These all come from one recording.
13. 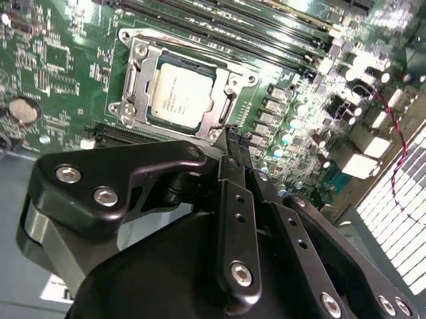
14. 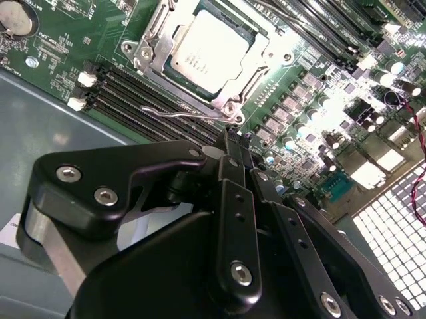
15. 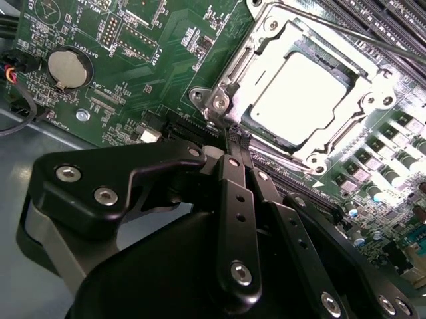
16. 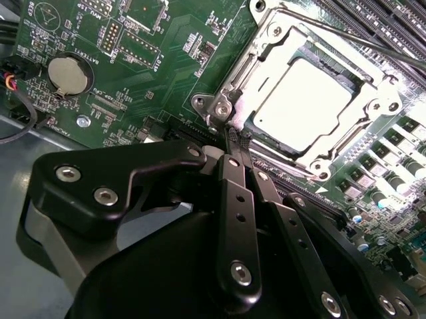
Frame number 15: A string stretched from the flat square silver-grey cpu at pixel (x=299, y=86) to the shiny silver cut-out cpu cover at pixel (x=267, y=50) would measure 0.026m.
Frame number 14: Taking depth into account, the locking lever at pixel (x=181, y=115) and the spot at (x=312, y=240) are 0.132m apart.
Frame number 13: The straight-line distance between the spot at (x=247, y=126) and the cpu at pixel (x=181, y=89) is 0.062m.
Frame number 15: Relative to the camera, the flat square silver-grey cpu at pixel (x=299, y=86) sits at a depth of 0.139m.
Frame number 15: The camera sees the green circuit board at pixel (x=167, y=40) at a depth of 0.136m.
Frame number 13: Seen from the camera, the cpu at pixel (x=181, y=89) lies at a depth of 0.193m.
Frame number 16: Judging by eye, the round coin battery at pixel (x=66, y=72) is 0.135m from the camera.
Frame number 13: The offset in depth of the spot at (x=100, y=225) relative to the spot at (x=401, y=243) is -0.104m.
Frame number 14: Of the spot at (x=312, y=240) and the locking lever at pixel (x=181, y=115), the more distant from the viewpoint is the locking lever at pixel (x=181, y=115).
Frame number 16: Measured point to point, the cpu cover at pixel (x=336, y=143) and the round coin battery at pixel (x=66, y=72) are 0.154m apart.
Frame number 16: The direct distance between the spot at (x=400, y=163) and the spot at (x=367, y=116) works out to 0.049m.
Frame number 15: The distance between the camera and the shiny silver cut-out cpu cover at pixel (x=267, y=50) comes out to 0.131m.
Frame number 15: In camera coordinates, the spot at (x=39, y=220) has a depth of 0.071m.
